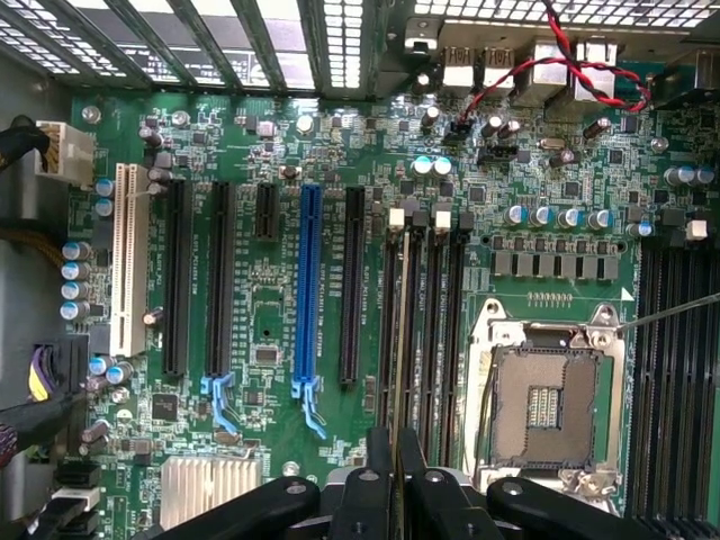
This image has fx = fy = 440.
Calculate the distance from the square metal chip socket at (545,395) to the ram at (402,336). Give it in inches. Round it.
Answer:
3 inches
Need depth of the ram at (402,336) from the camera. Give it in inches. Round it.
Answer:
8 inches
How far into the scene is the square metal chip socket at (545,395), counting from the camera, in inches? Round it.
Answer:
8 inches
Where along the depth axis is the spot at (524,261), counting from the camera, in inches? Round it.
Answer:
8 inches
Find the distance between the spot at (285,252) and the camera. Give it in inches. Round it.
Answer:
8 inches
Determine whether the spot at (657,324) or the spot at (678,30) is closer to the camera.
Answer:
The spot at (678,30)
So how far is the spot at (341,138) from the spot at (524,261), in inches? Round it.
Answer:
4 inches
How much is the distance from the spot at (657,324) to the spot at (486,253), in inches? Round it.
Answer:
4 inches
